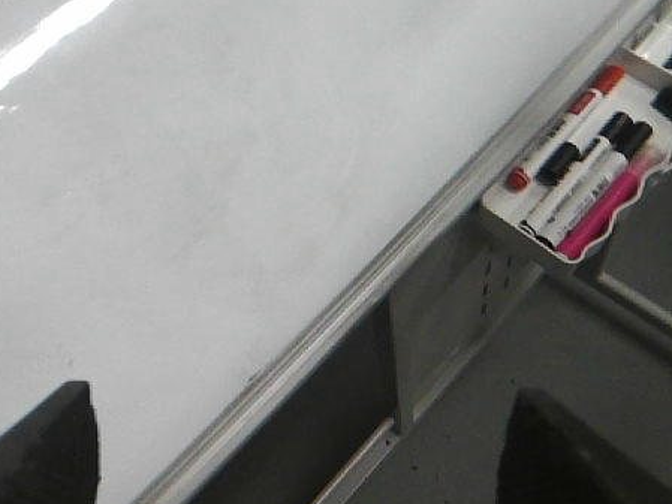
(1) Estimate the distance from the camera to pixel x=276, y=397.
1) 34.8 centimetres
2) 112.8 centimetres
3) 51.5 centimetres
4) 76.2 centimetres
Solution: 1
(2) I need to know: is pixel x=217, y=192 over 20 centimetres from the camera?
1) Yes
2) No
Solution: 1
(3) How far is pixel x=217, y=352 from where the picture was taken?
1) 33.3 centimetres
2) 49.0 centimetres
Solution: 1
(4) What distance is pixel x=493, y=415 from the camera at?
1) 74.4 centimetres
2) 119.0 centimetres
3) 190.3 centimetres
Solution: 2
